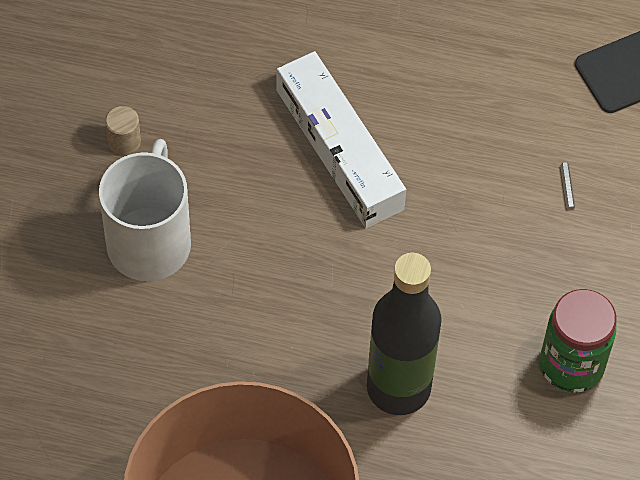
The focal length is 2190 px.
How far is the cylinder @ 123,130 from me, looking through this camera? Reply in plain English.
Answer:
The camera depth at the cylinder @ 123,130 is 2.10m.
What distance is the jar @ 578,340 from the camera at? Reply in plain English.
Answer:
The depth of the jar @ 578,340 is 1.94m.
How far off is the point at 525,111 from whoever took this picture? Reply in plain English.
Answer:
Along the camera's viewing axis, the point at 525,111 is 2.17m out.
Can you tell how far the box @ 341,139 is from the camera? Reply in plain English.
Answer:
The z-distance from the camera to the box @ 341,139 is 2.10m.
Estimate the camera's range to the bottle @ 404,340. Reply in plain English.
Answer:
The camera sees the bottle @ 404,340 at a depth of 1.88m.
